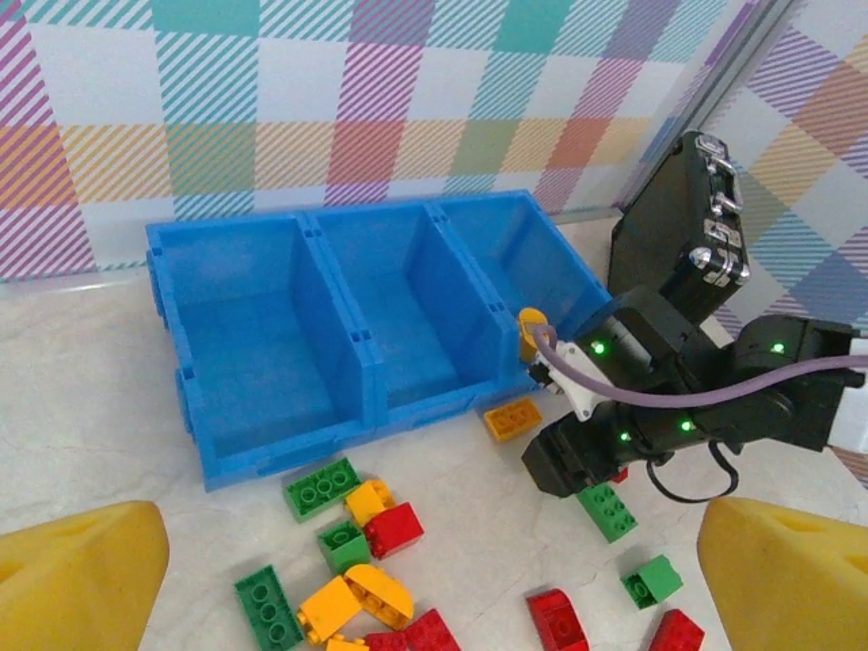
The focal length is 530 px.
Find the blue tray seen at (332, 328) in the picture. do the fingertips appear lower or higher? lower
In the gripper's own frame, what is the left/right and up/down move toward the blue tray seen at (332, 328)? left: 9.0 centimeters, then down: 15.4 centimeters
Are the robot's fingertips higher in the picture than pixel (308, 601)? yes
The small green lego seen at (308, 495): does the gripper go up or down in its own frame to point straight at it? down
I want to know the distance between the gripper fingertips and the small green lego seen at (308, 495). approximately 41.9 centimeters
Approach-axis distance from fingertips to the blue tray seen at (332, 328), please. approximately 39.4 centimeters
